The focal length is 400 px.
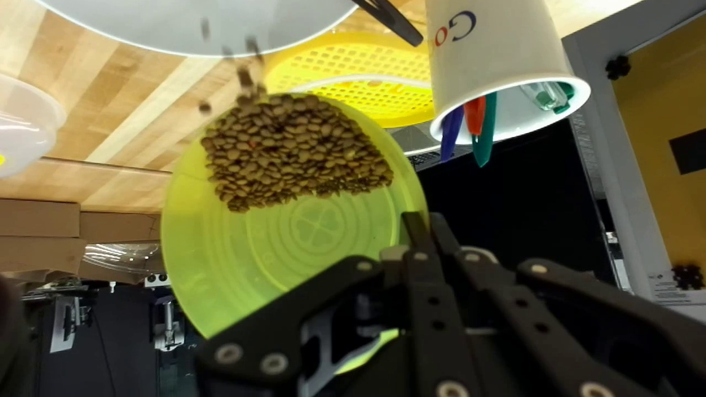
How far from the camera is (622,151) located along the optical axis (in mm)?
1055

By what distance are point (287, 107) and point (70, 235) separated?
780 mm

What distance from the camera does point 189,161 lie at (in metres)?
0.185

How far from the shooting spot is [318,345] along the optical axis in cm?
10.1

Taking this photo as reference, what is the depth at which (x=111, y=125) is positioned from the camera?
0.472 meters

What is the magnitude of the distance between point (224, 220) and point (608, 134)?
3.883 feet

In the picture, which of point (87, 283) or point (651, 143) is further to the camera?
point (87, 283)

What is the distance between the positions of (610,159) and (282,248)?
1156 millimetres

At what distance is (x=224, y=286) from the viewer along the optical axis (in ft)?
0.630

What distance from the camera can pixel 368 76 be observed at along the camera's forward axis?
1.047ft

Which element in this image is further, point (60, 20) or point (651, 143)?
point (651, 143)

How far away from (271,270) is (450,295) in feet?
0.388

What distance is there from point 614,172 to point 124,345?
201.78 inches

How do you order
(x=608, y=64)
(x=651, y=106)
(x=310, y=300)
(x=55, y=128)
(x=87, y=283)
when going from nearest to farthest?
(x=310, y=300)
(x=55, y=128)
(x=651, y=106)
(x=608, y=64)
(x=87, y=283)

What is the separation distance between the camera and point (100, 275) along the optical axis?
120.5cm

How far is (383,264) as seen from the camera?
0.129 m

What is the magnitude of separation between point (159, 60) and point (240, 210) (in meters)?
0.241

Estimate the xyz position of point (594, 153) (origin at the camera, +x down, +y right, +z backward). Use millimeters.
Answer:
(-126, 675, -1135)

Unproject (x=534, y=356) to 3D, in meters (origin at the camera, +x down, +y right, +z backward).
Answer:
(0.031, 0.036, -0.080)

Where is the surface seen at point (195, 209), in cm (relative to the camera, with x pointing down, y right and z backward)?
(0.5, -7.4, -18.9)

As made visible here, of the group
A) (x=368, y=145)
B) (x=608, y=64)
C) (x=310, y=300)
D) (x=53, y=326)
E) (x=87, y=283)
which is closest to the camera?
(x=310, y=300)

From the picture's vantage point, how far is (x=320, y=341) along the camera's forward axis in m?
0.101

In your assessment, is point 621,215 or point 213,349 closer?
point 213,349
